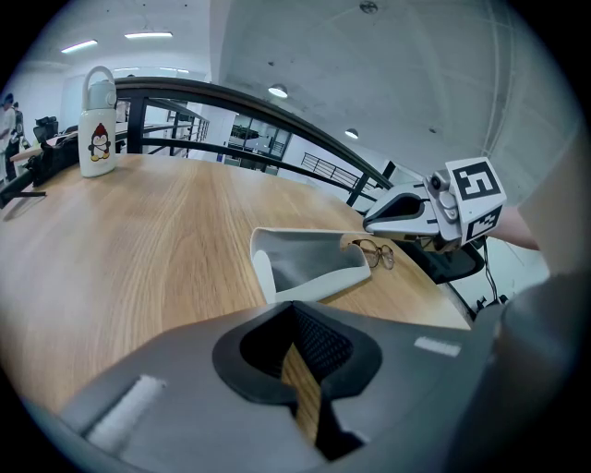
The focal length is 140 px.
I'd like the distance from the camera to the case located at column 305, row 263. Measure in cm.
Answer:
About 17 cm.
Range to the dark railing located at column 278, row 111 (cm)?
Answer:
The camera is 48 cm from the dark railing located at column 278, row 111.
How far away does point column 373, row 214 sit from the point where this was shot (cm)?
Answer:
Around 19 cm.
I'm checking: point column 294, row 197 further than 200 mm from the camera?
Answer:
Yes.
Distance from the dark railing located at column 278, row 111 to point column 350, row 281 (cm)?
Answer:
It comes to 66 cm.
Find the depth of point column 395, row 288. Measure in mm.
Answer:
203 mm.
